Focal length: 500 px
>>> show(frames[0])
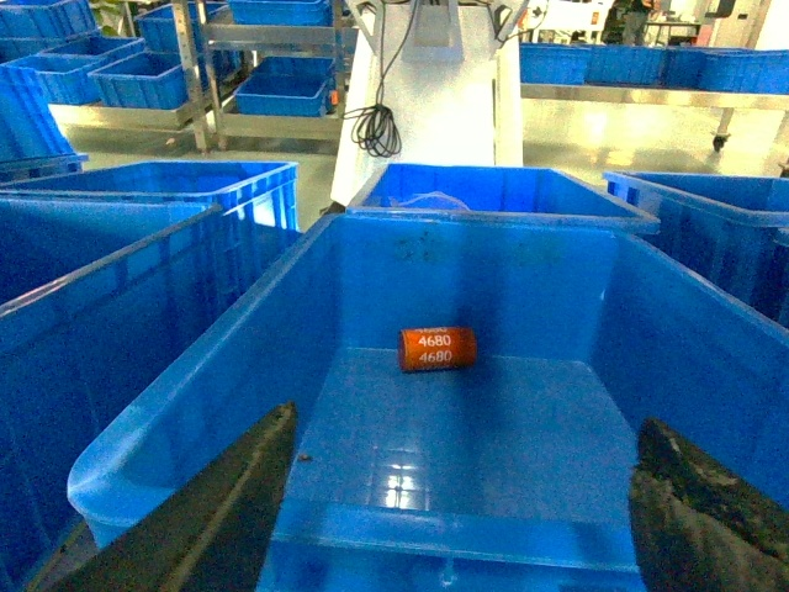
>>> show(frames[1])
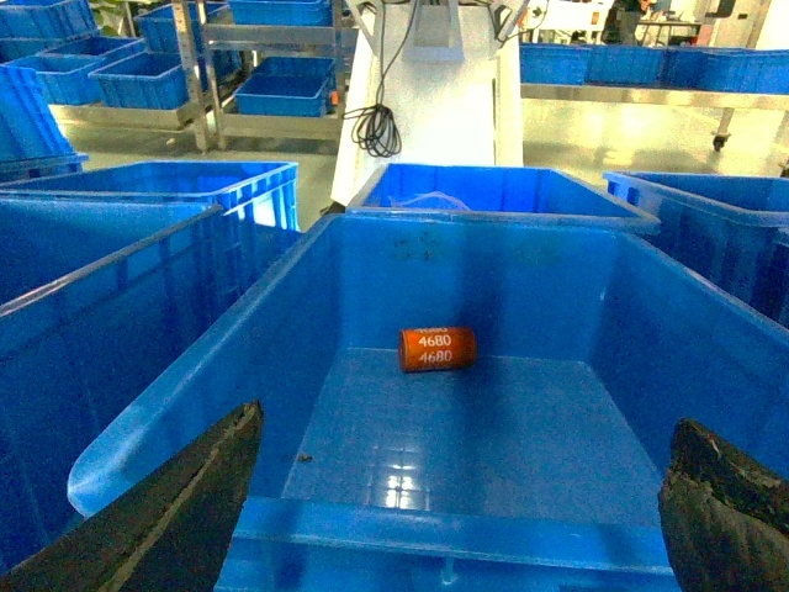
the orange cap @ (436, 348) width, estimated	4.3 cm
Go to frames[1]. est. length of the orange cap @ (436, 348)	8.5 cm
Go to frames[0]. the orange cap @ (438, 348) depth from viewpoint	52.7 cm
